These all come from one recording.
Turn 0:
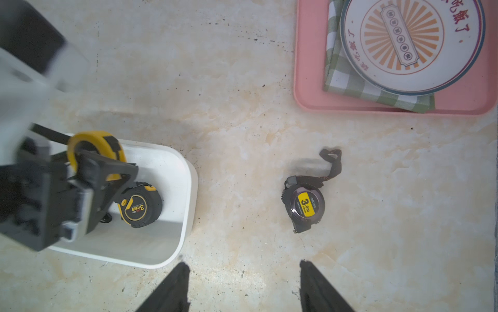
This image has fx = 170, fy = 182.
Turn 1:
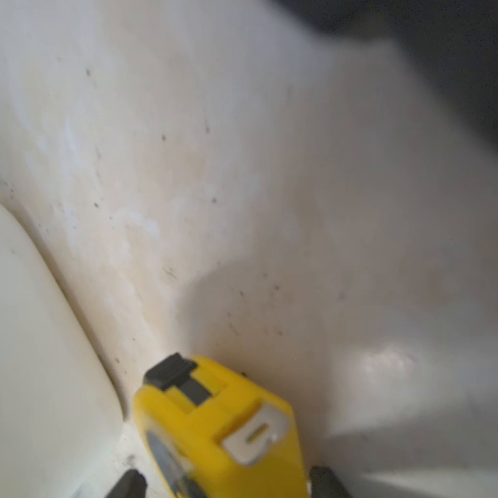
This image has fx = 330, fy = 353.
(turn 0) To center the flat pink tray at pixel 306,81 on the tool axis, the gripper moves 101 millimetres to the right and 75 millimetres up.
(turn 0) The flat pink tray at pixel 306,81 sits 297 millimetres from the camera.
